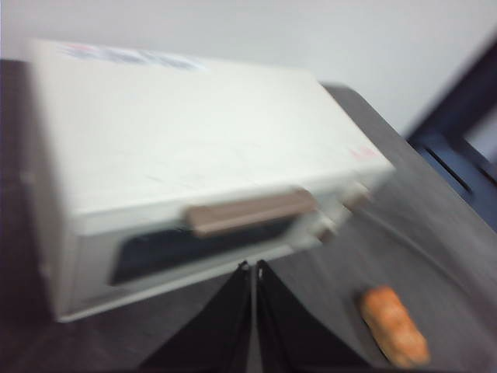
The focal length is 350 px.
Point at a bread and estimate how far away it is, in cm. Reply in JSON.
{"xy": [392, 325], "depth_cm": 49.1}
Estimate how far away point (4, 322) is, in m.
0.343
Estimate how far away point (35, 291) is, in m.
0.374
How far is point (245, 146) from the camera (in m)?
0.343
